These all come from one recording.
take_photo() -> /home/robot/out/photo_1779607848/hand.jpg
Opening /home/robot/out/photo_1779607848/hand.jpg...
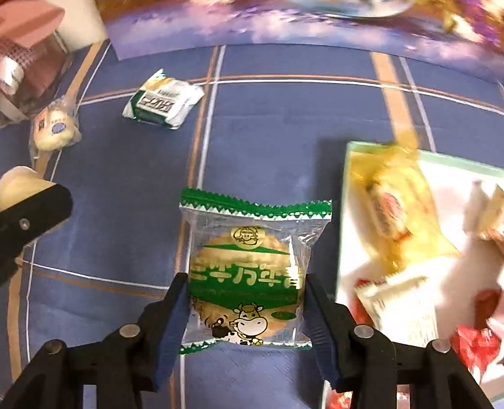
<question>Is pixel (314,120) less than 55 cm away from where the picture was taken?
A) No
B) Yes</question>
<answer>B</answer>
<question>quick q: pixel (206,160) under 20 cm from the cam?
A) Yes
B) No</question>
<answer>B</answer>
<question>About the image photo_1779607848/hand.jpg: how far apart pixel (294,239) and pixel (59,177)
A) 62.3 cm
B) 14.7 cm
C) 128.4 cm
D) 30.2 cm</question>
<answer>D</answer>
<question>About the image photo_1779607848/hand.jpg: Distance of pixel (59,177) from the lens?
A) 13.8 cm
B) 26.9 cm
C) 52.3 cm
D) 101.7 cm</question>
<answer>B</answer>
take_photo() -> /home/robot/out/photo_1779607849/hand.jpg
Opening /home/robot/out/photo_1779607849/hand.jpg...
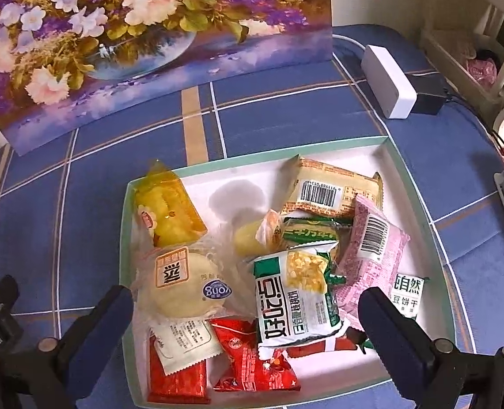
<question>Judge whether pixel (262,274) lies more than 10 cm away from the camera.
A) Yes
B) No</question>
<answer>A</answer>
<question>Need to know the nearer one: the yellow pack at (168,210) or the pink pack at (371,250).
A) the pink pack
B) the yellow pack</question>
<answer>A</answer>
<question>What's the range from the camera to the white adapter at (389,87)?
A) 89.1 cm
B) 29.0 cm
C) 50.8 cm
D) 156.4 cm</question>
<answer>B</answer>
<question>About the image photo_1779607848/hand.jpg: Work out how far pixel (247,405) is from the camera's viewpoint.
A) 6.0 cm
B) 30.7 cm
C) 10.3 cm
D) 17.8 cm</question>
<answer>D</answer>
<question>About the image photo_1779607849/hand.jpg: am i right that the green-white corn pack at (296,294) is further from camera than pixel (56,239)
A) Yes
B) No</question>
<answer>B</answer>
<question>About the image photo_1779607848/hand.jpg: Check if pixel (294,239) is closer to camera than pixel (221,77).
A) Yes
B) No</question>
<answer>A</answer>
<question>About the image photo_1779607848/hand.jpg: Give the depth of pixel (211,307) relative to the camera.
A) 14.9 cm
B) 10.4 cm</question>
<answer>B</answer>
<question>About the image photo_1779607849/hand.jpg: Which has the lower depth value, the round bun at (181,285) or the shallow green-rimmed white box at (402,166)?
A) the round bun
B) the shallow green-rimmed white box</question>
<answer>A</answer>
